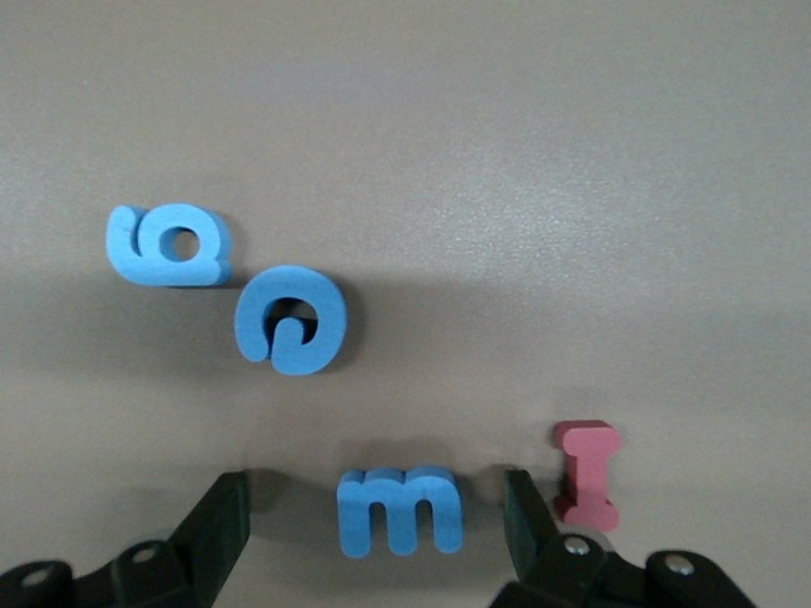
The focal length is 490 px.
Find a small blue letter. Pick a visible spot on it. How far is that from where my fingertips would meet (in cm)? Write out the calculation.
Where the fingertips would meet: at (376, 484), depth ≈ 16.4 cm
Small blue letter: at (142, 234), depth ≈ 13.8 cm
Ahead = object depth − fingertip depth = 13.8 − 16.4 = -2.6 cm
Right of the fingertips ≈ -6.4 cm
Down from the fingertips ≈ -8.0 cm
Straight-line distance = √(ahead² + right² + down²) = √((-2.6)² + (-6.4)² + (-8.0)²) = 10.6 cm
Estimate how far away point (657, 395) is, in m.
0.149
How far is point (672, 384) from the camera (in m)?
0.149
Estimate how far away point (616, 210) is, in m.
0.145
